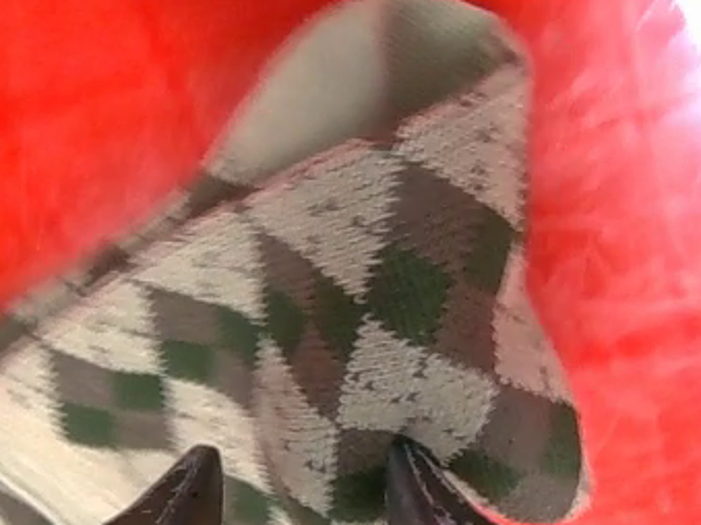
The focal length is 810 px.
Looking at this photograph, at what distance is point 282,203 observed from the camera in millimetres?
133

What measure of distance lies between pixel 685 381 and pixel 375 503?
6.8cm

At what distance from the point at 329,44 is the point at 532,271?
56 millimetres

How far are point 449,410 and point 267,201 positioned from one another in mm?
45

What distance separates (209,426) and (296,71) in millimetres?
69

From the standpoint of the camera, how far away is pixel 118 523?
3.88 inches

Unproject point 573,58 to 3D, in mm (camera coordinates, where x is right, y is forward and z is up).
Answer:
(38, 144, 35)

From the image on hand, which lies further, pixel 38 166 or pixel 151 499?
pixel 38 166

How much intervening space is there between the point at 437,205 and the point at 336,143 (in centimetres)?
2.5

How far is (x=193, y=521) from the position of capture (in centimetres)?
10.6

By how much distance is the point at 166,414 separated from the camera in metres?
0.160

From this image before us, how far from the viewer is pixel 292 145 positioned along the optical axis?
0.146m

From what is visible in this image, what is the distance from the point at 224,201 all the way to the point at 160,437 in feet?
0.167

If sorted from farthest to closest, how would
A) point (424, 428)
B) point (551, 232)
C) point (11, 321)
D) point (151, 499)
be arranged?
point (11, 321) > point (551, 232) > point (424, 428) > point (151, 499)

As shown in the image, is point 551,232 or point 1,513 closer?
point 551,232

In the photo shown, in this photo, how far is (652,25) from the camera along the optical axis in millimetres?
141

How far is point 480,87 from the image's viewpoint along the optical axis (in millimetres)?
131

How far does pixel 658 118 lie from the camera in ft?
0.474

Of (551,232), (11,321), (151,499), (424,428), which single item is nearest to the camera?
(151,499)

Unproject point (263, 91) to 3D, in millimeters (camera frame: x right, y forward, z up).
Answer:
(-16, 150, 31)

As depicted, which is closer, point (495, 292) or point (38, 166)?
point (495, 292)

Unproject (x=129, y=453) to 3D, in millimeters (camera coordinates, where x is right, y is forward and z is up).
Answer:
(-47, 168, -41)

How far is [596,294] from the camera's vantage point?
0.509ft
